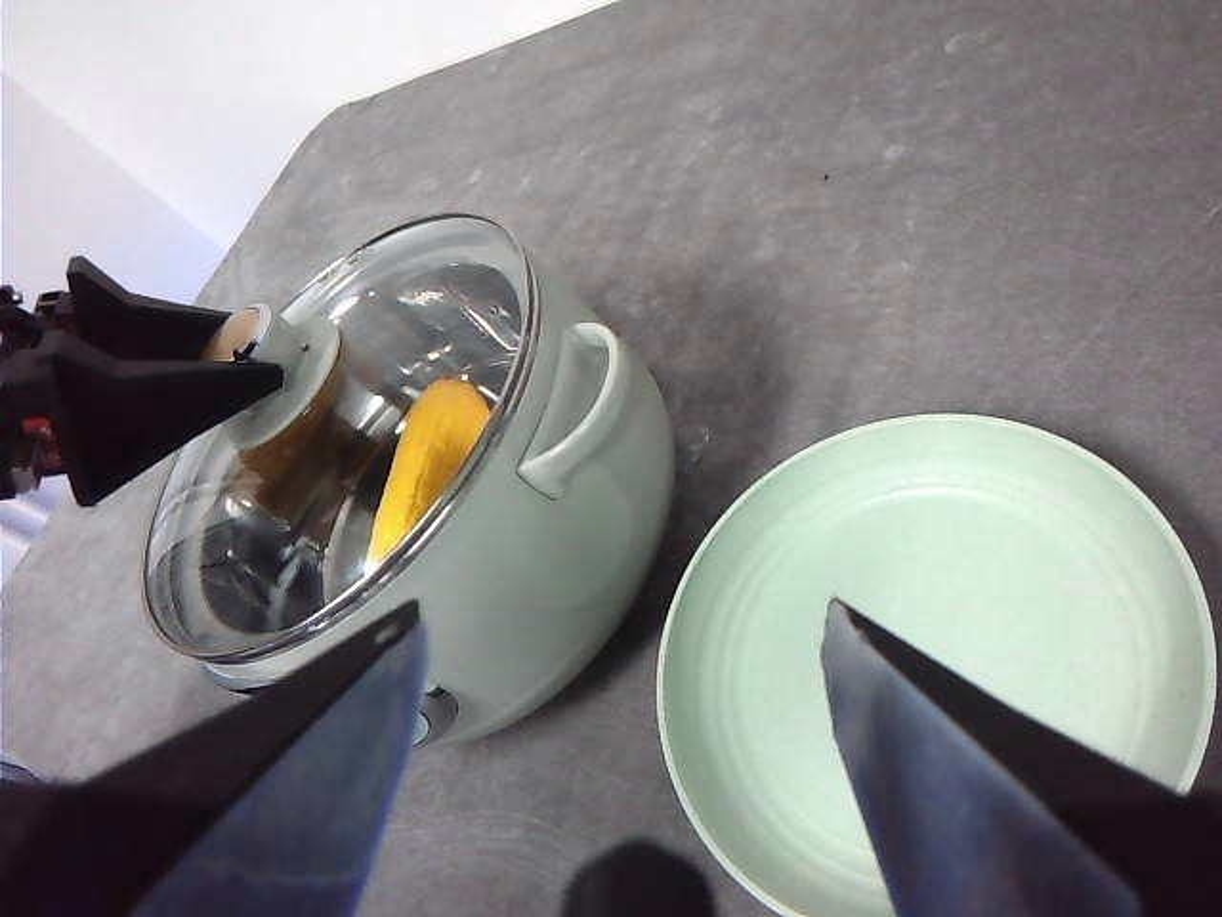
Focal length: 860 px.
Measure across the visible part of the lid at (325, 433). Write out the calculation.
Actual span ≈ 23.7 cm
Edge pixels: (179, 649), (471, 219)
Span in the image = √((471 - 179)² + (649 - 219)²) = 520 px
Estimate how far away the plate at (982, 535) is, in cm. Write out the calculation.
Actual span ≈ 20.1 cm
Edge pixels: (665, 758), (1178, 541)
Span in the image = √((1178 - 665)² + (758 - 541)²) = 557 px
Depth = focal length · actual span / span in the image = 860 · 20.1 / 557 = 31.0 cm
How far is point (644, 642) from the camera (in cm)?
41.5
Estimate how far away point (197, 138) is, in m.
1.34
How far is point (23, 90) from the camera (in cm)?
138.1
